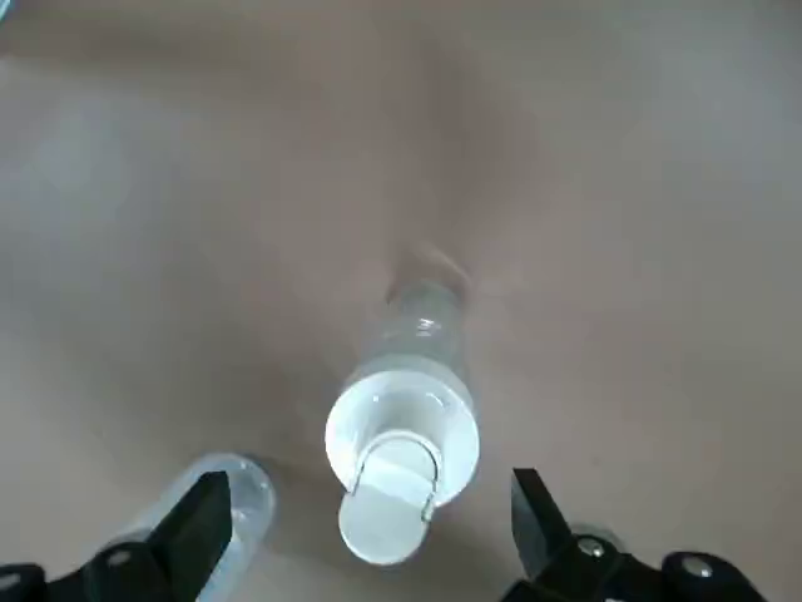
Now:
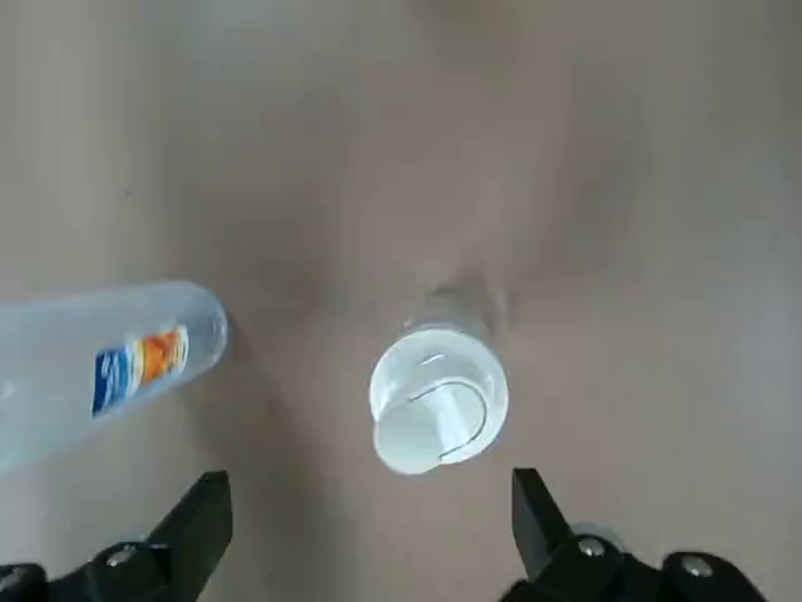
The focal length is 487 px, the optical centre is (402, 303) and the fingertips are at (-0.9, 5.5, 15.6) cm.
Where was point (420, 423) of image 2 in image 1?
[378, 504]
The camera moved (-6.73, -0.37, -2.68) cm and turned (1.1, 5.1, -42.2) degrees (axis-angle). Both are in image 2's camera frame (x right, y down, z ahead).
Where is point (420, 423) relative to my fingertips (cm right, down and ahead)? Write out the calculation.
Match in image 1: (378, 504)
Lens distortion: small
Without the rotation = (378, 504) rotated by (-1.1, -5.1, 42.2) degrees = (201, 433)
Disparity in x = 201 - 420 = -219 px
Pixels from centre = 201 - 402 = -201 px
Depth = (focal length * move right - pixels from centre * move ahead) / disparity = (487 * (-6.73) - (-201) * (-2.68)) / (-219) = (-3277.51 - 538.68) / (-219) = -3816.19 / (-219) = 17.4 cm
Right of the camera = (x - centre x) * depth / focal length = (420 - 402) * 17.4 / 487 = 0.6 cm
Down from the camera = (y - centre y) * depth / focal length = (423 - 303) * 17.4 / 487 = 4.3 cm
From the fingertips = (right, down, depth) - fingertips = (0.6, 4.3, 17.4) - (-0.9, 5.5, 15.6) = (1.5, -1.2, 1.8) cm
Between the fingers? no
